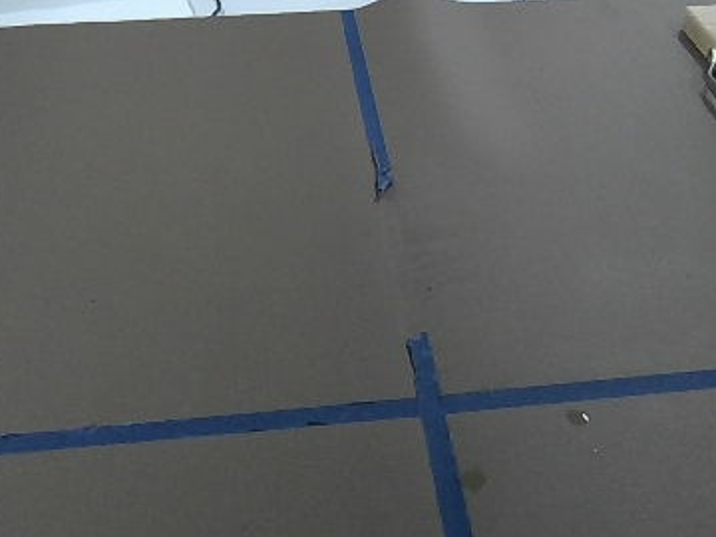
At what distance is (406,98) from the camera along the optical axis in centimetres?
57.8

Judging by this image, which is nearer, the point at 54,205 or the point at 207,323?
the point at 207,323

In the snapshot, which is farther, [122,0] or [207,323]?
[122,0]

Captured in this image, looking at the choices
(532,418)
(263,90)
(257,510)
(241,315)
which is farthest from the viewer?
(263,90)

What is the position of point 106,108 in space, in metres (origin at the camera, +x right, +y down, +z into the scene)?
(-0.156, -0.100, 0.574)

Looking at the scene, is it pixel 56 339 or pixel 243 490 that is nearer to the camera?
pixel 243 490

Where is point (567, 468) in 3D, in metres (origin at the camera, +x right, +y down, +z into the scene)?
(0.079, 0.075, 0.352)

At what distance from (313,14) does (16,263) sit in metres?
0.319

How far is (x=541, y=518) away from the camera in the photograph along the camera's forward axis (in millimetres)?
335

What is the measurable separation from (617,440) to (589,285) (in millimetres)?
93

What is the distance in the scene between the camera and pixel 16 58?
2.072ft

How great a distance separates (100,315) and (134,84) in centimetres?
22.6

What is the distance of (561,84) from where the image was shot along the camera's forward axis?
58.8 centimetres

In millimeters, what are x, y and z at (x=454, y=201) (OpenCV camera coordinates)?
(51, -35, 488)

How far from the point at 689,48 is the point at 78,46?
1.394ft

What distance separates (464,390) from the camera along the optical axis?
0.383m

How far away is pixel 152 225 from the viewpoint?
478mm

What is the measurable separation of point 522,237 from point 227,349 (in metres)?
0.158

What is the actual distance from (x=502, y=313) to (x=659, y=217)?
0.115 metres

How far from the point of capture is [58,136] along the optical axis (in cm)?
55.0

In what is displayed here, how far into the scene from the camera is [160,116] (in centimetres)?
56.6

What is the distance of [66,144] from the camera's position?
542 mm

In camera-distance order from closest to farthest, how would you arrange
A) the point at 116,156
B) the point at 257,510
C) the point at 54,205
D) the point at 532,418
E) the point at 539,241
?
the point at 257,510, the point at 532,418, the point at 539,241, the point at 54,205, the point at 116,156
